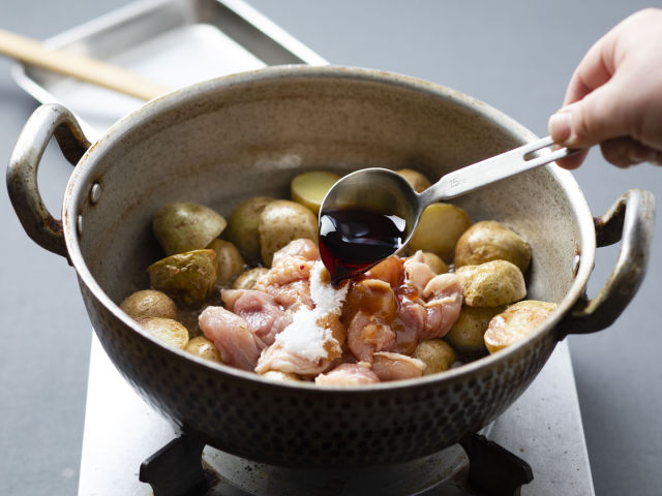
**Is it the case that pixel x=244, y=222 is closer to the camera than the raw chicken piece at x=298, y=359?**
no

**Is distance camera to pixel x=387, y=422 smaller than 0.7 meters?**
yes

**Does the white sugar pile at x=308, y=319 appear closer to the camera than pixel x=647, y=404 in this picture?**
yes

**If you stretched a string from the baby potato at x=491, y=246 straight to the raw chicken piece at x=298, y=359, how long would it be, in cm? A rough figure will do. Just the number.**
13

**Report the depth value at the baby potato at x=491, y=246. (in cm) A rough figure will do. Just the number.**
60

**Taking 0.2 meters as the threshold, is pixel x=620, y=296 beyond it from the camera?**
yes

